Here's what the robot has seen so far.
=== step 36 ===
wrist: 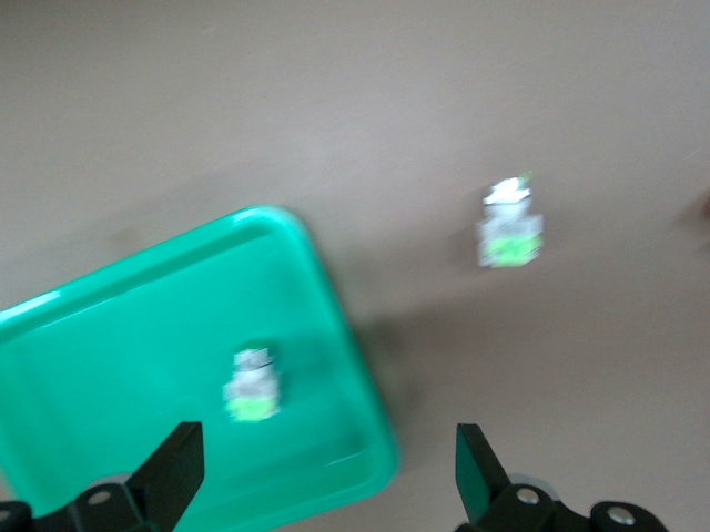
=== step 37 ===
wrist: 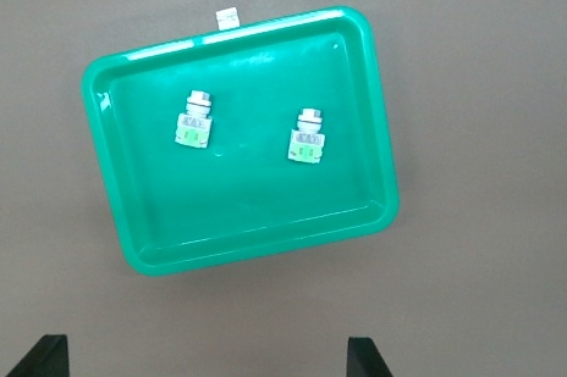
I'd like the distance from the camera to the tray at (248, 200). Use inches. 22.9 inches.
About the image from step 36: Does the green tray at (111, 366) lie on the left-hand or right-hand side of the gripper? The green tray at (111, 366)? left.
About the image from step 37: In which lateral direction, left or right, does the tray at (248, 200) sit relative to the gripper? Right, judging by the image.
